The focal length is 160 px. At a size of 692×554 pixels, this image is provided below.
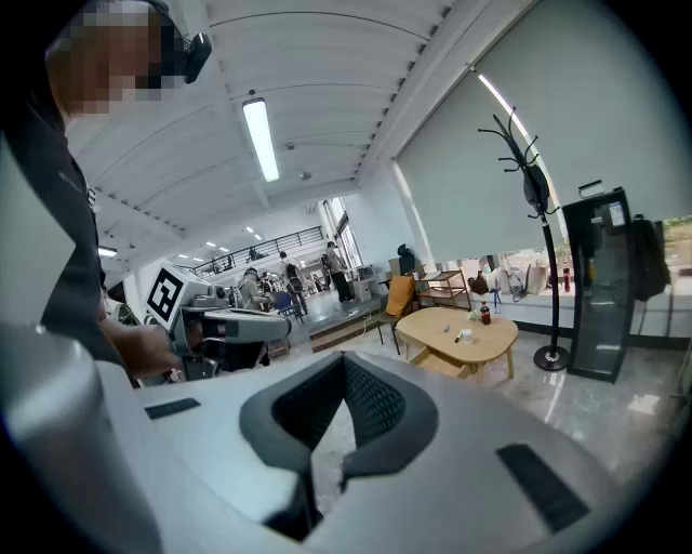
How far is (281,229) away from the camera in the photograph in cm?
419.4

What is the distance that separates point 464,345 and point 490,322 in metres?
0.29

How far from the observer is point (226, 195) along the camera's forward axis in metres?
2.19

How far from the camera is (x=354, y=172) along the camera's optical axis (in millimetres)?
3084

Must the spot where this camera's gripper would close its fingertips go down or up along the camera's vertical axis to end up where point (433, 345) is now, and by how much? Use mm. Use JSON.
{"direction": "down", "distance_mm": 416}

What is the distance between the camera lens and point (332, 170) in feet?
9.09

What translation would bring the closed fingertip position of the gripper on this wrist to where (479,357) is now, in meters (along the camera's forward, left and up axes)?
(0.543, -0.693, -0.382)

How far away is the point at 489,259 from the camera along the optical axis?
149.5 centimetres

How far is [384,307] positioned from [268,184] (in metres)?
2.73

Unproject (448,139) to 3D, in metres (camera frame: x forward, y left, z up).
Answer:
(1.373, -1.164, 1.536)

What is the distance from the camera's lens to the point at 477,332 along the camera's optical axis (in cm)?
84.4

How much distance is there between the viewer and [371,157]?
2452mm

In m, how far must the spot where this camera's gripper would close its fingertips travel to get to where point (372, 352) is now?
2.09

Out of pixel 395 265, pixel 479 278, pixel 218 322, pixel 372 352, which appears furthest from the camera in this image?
pixel 395 265

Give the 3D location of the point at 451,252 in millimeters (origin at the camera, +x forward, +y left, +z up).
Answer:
(1999, -1432, 281)

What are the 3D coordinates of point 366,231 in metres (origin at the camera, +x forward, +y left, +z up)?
(3.874, -0.476, 1.025)

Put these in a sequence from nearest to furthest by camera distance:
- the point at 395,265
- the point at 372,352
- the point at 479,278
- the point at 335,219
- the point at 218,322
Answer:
1. the point at 218,322
2. the point at 479,278
3. the point at 372,352
4. the point at 395,265
5. the point at 335,219

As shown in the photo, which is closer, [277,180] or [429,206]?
[429,206]

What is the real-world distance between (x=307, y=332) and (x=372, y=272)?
1.86 m

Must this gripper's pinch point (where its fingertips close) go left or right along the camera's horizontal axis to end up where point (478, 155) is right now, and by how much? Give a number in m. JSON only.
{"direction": "right", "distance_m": 1.338}

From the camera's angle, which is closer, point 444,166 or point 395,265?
point 444,166

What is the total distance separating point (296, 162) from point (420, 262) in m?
2.46

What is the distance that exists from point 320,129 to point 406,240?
2.05m

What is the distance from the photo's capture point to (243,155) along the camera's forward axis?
1.49 m

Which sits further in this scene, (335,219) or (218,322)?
(335,219)

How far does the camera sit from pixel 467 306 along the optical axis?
5.576 feet

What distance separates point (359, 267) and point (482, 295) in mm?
2425
